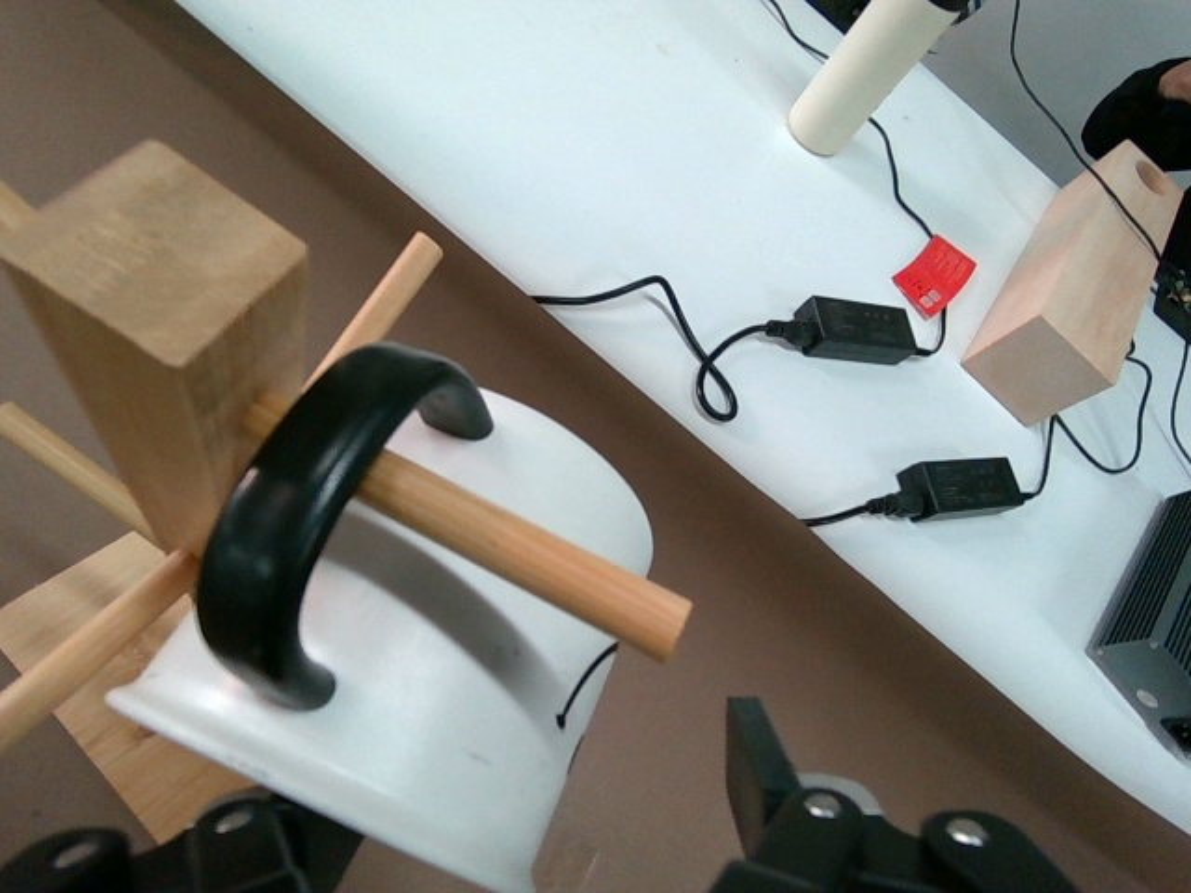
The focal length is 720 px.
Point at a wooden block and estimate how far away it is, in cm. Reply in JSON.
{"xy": [1080, 300], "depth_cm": 66.6}
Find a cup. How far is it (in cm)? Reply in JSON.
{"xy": [412, 652], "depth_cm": 12.4}
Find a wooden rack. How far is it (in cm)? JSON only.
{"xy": [160, 279], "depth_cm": 9.0}
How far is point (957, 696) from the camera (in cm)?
53.7
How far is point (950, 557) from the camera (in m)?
0.605
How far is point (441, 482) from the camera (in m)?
0.110
